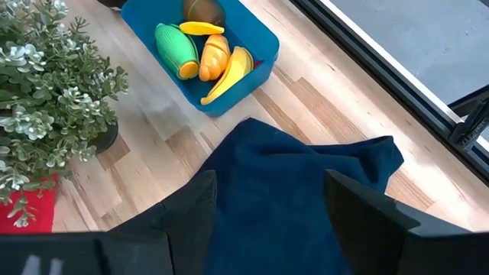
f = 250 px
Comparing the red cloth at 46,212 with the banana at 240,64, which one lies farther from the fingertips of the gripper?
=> The red cloth.
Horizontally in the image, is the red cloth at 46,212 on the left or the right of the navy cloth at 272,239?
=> Left.
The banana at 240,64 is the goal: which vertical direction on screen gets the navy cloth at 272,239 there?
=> Up.
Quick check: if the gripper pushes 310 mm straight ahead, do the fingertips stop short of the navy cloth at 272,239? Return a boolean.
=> False
